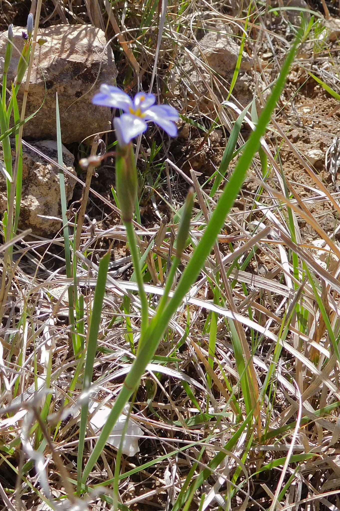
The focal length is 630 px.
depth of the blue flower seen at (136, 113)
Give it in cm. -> Close to 12 cm.
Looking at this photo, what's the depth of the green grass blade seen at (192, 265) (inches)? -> Roughly 5 in from the viewpoint.
